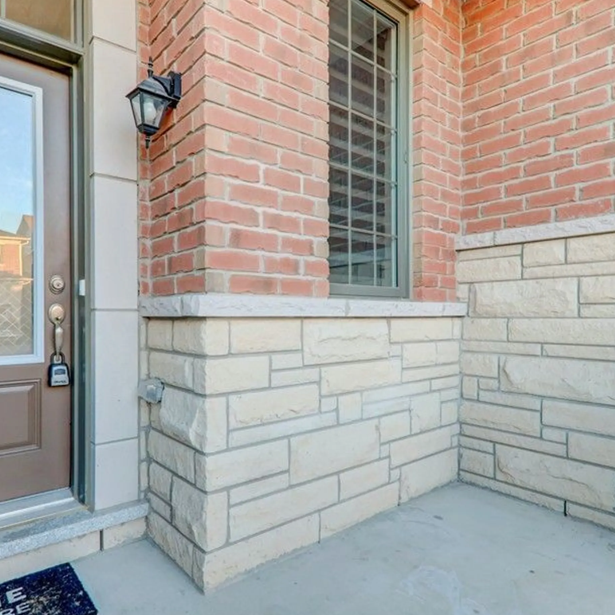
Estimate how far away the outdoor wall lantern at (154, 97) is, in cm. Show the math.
Endpoints: (178, 71), (139, 133)
True size ≈ 30.7 cm
Apparent size = √((178 − 139)² + (133 − 71)²) = 73 px
Focal length ≈ 470 px
Depth = focal length × true size / apparent size = 470 × 30.7 / 73 = 197.7 cm
